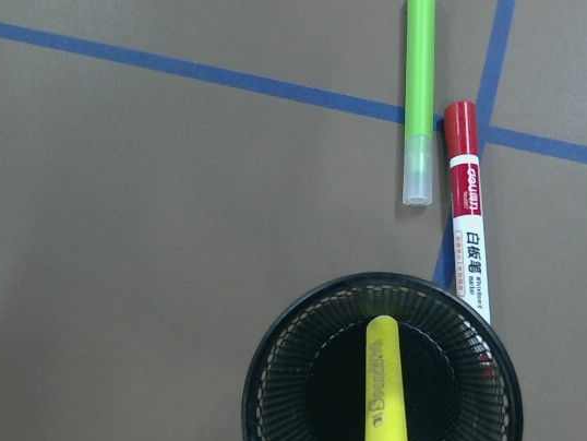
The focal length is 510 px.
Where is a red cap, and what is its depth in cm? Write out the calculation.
Location: (460, 114)
Endpoints: (458, 100), (462, 154)
Span in pixels = √((462 − 458)² + (154 − 100)²) = 54 px
True span ≈ 3.0 cm
Distance from the camera = focal length × true span ÷ span in pixels = 510 × 3.0 ÷ 54 = 28.3 cm
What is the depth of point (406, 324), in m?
0.223
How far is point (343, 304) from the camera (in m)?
0.217
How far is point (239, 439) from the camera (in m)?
0.257
